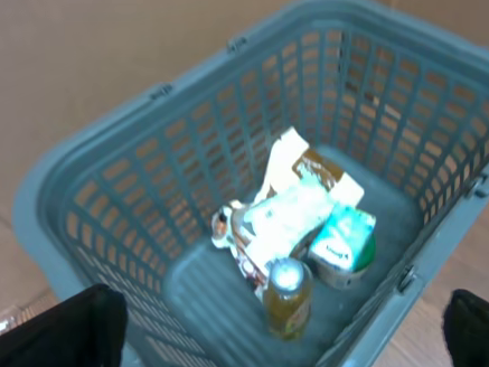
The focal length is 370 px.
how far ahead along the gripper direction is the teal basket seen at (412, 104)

379 millimetres

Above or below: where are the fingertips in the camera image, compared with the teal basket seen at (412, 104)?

below

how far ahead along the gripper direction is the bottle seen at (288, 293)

181 millimetres

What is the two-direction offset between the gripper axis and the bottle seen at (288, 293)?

7 millimetres to the right; 171 millimetres down

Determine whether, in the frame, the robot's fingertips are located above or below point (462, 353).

above

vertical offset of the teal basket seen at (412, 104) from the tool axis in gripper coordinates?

47 millimetres down

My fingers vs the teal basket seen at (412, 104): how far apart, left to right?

165 millimetres to the right

